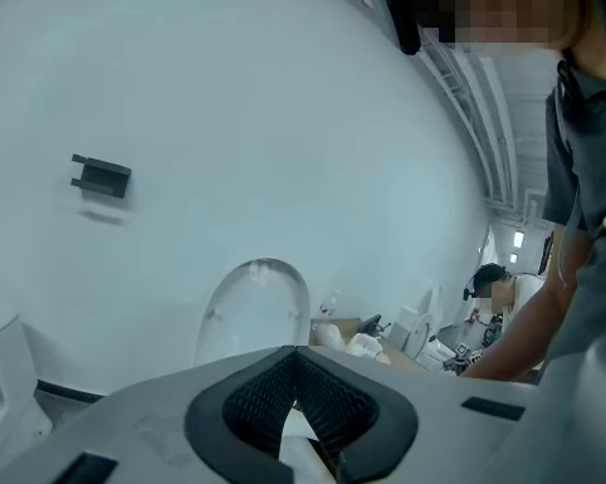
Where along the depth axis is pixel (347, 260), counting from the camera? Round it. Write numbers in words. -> ninety-five centimetres
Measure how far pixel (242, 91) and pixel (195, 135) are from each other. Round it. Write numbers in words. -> twenty-three centimetres
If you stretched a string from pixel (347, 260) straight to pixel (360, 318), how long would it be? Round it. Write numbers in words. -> forty-three centimetres
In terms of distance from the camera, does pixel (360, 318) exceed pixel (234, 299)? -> yes
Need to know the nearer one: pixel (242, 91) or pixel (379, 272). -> pixel (242, 91)
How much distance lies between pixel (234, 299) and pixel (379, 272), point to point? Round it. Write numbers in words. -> ninety-one centimetres
